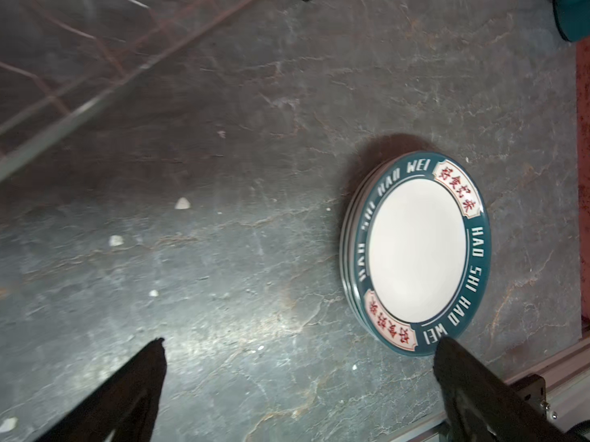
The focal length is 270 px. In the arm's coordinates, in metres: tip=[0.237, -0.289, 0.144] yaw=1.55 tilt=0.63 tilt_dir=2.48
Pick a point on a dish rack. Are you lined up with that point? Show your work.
Dish rack: at (40, 37)
Where the gripper would land if lowered straight down: (228, 271)
Offset right in the image ≈ -0.118 m
Offset up in the image ≈ 0.150 m
Image right, in the arm's axes = (cos(yaw), sin(yaw)) = (cos(1.55), sin(1.55)) = (0.021, 1.000)
Image up, in the arm's axes = (-sin(yaw), cos(yaw)) = (-1.000, 0.021)
Move = offset right × image right + offset up × image up = -0.118 × (0.021, 1.000) + 0.150 × (-1.000, 0.021) = (-0.152, -0.115) m
Target = tip + move = (0.237, -0.289) + (-0.152, -0.115) = (0.085, -0.404) m
Length of the move = √((-0.152)² + (-0.115)²) = 0.191 m
Lined up (within 0.02 m)? 0.191 ≥ 0.02, so no
